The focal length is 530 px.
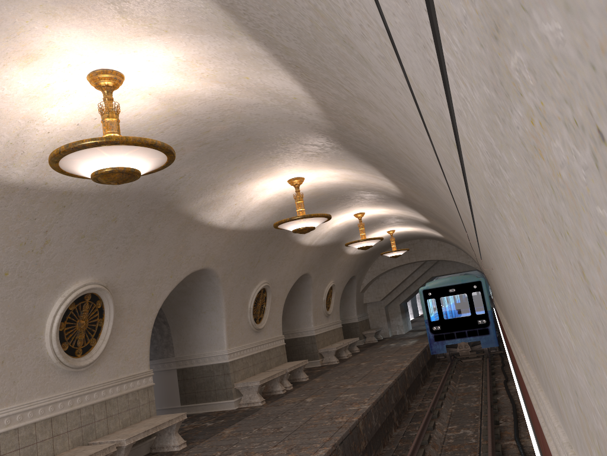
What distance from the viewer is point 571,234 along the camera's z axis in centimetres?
46

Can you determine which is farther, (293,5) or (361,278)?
(361,278)

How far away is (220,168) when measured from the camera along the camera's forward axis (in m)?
7.54

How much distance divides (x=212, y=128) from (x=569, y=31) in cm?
608

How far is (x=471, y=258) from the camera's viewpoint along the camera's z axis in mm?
21711

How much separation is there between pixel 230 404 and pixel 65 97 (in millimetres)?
8037

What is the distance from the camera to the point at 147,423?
790 centimetres

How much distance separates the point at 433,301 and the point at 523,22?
1788cm

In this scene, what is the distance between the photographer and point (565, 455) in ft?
5.49

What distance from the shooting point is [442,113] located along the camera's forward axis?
3.76ft

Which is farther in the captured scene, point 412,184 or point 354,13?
point 412,184

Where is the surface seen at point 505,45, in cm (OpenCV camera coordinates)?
(14, -13, 38)

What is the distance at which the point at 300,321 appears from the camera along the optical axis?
17.0 m

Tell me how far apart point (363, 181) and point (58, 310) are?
17.2 feet

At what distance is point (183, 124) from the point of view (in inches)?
230

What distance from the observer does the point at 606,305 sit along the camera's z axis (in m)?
0.43

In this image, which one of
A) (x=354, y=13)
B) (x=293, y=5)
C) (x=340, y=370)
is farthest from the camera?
(x=340, y=370)

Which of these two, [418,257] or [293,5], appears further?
[418,257]

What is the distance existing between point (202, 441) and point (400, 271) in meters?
16.3

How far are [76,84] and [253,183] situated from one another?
13.9 feet

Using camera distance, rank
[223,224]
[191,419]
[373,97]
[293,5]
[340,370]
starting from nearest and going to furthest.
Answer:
[293,5] < [373,97] < [223,224] < [191,419] < [340,370]

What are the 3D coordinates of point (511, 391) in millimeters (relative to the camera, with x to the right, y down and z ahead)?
(5247, 4124, 13276)

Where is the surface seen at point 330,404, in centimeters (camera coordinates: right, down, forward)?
(51, 330, 986)
